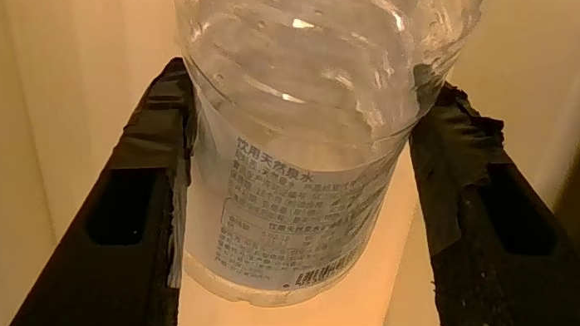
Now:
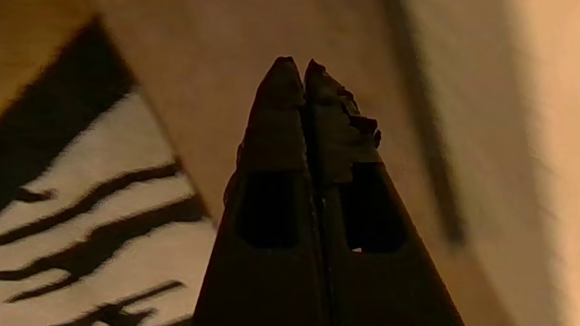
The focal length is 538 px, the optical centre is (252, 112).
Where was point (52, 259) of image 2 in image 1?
out of view
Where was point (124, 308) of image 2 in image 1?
out of view
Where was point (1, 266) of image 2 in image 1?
out of view
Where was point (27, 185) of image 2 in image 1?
out of view
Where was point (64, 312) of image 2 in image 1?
out of view
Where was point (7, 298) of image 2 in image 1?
out of view
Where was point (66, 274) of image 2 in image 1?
out of view
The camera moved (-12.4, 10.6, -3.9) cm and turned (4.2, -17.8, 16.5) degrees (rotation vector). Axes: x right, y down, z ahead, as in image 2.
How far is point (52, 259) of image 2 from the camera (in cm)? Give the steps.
Match in image 1: out of view, so can't triangulate
Depth by eye: about 69.5 cm
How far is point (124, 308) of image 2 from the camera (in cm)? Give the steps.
Match in image 1: out of view, so can't triangulate
Depth by eye: about 74.2 cm
